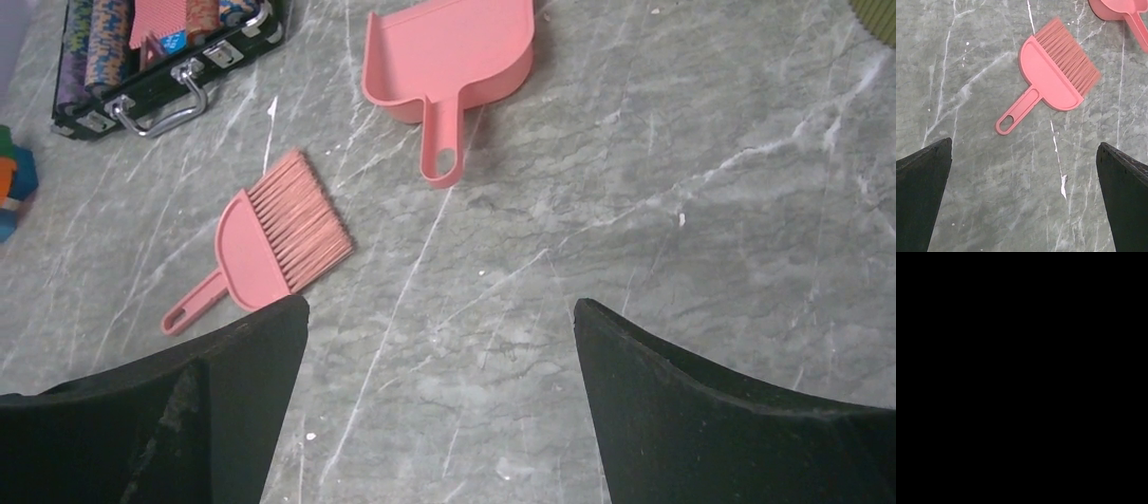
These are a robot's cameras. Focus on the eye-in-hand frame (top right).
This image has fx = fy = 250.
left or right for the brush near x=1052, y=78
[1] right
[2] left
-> [1] right
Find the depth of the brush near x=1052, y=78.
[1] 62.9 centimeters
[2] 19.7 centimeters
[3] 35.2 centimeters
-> [3] 35.2 centimeters
